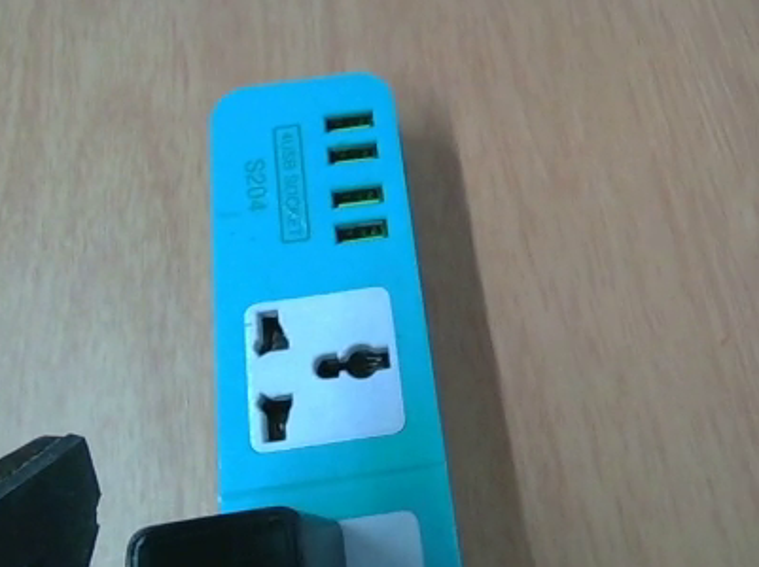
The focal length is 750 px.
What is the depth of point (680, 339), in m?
0.198
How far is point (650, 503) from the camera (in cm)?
18.1
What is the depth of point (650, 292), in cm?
20.4
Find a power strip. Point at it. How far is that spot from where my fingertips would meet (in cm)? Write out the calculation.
Where the fingertips would meet: pixel (432, 477), depth ≈ 9.5 cm
Power strip: pixel (330, 422), depth ≈ 16.1 cm
Forward = object depth - fingertip depth = 16.1 - 9.5 = 6.6 cm
Right of the fingertips ≈ -2.2 cm
Down from the fingertips ≈ 1.1 cm
Total distance = √(forward² + right² + down²) = √(6.6² + (-2.2)² + 1.1²) = 7.0 cm
